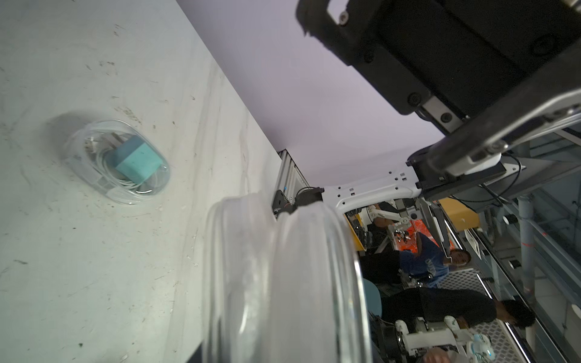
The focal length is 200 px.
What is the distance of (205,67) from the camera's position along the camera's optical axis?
0.523m

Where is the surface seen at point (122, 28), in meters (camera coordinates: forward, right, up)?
(0.351, -0.281, 0.242)

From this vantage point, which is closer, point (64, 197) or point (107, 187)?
point (64, 197)

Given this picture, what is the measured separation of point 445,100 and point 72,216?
13.65 inches

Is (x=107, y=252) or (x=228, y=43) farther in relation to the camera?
(x=228, y=43)

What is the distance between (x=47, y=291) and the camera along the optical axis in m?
0.184

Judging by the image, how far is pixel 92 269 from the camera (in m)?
0.214

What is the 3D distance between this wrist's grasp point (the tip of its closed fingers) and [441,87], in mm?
141

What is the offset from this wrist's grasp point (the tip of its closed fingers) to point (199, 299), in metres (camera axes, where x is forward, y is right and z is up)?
(0.203, -0.126, -0.115)

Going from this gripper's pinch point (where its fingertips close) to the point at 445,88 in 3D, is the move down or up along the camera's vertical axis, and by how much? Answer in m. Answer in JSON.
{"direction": "up", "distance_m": 0.101}

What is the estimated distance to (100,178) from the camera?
0.778ft

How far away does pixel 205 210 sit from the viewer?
366 mm

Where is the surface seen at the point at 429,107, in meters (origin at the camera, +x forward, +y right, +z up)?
(0.131, 0.092, 0.043)

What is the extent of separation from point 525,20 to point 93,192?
1.222 ft

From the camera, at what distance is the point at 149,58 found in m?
0.378

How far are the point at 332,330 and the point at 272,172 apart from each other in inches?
23.22

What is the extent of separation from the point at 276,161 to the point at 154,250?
0.460m

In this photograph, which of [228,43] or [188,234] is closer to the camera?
[188,234]

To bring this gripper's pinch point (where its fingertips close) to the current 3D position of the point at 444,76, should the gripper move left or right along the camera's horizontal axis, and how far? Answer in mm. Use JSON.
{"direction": "right", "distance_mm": 92}

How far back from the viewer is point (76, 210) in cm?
22.0

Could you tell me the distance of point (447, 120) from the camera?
131 millimetres

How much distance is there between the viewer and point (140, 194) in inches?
10.16

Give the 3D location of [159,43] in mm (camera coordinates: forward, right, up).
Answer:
(414, -255, 257)

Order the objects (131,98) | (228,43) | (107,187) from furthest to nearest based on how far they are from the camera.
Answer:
(228,43)
(131,98)
(107,187)

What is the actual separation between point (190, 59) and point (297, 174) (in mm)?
486

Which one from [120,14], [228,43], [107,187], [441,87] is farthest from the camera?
[228,43]

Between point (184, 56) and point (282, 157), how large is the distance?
403 millimetres
